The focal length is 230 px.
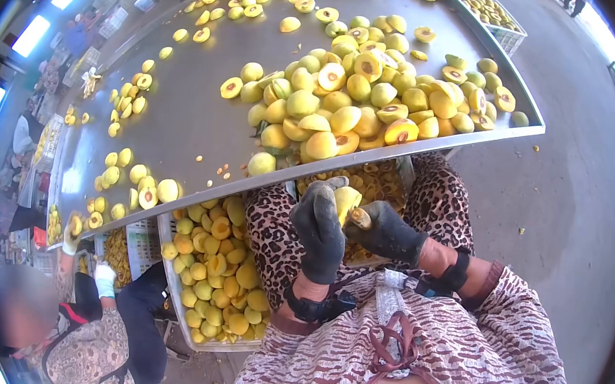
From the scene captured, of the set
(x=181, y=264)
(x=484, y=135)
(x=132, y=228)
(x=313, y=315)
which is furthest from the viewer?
(x=132, y=228)

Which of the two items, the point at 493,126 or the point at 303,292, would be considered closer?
the point at 303,292

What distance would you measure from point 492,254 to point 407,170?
0.59m

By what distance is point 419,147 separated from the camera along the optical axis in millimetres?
401

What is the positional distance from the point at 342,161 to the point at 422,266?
0.771 feet

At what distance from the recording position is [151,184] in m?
0.55

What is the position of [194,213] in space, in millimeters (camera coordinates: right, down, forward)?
(-349, 63, 652)

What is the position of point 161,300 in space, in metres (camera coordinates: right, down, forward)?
(-0.507, 0.365, 0.619)

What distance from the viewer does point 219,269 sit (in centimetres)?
58.2

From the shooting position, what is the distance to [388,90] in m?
0.43

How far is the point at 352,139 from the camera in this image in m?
0.44

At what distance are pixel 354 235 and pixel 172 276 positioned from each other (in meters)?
0.63

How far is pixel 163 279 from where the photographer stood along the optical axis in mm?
651

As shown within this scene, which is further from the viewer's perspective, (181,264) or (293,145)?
(181,264)

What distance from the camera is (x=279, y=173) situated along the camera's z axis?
43.7cm

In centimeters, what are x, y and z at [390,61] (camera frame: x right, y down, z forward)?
(18.9, -30.3, 44.7)

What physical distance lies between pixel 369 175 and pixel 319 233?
1.388 feet

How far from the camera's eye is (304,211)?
0.935ft

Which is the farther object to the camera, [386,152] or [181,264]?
[181,264]

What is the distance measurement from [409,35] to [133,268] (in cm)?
121.6

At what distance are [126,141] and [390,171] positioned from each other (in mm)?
919

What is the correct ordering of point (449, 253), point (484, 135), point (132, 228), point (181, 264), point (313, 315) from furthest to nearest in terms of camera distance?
1. point (132, 228)
2. point (181, 264)
3. point (484, 135)
4. point (313, 315)
5. point (449, 253)

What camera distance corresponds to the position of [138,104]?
24.49 inches
